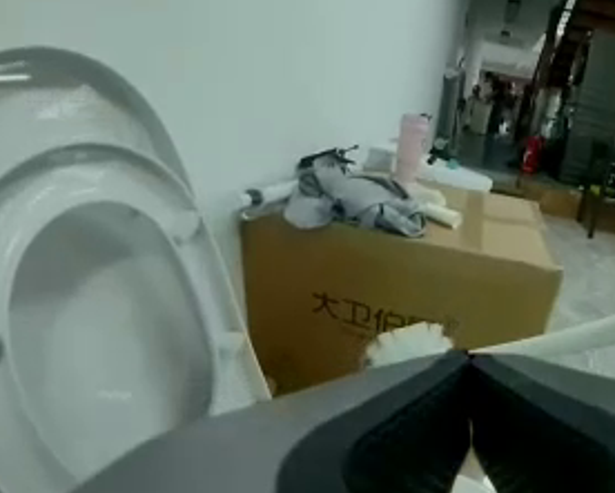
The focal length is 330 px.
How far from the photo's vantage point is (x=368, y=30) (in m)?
1.274

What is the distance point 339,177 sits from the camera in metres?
0.848

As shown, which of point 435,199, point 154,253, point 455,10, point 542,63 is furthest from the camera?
point 542,63

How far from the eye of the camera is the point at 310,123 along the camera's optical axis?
1136 mm

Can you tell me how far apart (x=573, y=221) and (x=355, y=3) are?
284.2cm

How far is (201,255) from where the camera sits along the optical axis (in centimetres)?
47.0

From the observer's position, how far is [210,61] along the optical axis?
0.702 meters

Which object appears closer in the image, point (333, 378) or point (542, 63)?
point (333, 378)

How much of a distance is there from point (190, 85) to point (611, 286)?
240.0cm

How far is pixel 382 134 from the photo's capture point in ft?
5.943

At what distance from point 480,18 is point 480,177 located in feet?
10.576

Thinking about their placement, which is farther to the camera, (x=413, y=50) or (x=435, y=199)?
(x=413, y=50)

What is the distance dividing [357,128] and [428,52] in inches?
55.28

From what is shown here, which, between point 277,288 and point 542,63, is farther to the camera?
point 542,63

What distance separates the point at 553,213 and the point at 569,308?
168.2 centimetres

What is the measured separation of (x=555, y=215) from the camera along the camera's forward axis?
262.9 centimetres

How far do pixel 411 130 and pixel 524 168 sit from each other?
2.735 m

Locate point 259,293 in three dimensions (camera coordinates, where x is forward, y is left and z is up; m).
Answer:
(1.033, 0.137, -0.133)

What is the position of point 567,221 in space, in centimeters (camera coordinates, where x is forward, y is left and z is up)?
(249.5, -236.9, 15.5)

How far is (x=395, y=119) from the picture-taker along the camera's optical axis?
196.6cm

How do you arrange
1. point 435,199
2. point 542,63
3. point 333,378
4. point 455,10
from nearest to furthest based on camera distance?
point 435,199 → point 333,378 → point 455,10 → point 542,63

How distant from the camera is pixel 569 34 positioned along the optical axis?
2.673 meters

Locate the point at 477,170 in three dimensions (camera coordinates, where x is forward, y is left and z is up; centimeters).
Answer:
(291.9, -161.7, 72.5)
